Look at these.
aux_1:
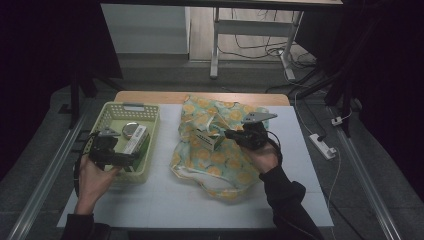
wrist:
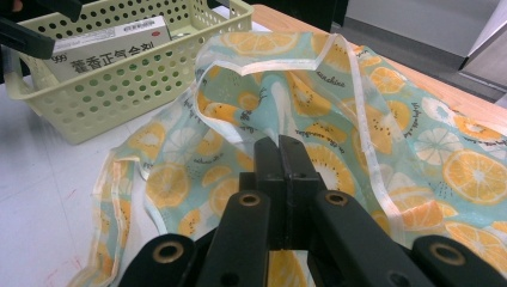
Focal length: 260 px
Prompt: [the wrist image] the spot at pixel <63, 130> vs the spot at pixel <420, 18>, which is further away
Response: the spot at pixel <420, 18>

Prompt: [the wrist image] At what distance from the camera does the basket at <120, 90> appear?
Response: around 30.2cm

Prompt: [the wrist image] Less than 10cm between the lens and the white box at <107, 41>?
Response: no

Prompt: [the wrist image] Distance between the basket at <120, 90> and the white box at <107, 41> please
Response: around 5.5cm

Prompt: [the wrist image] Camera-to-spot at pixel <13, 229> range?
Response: around 24.9cm

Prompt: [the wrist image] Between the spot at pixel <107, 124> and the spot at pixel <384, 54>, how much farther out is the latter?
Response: around 118.0cm

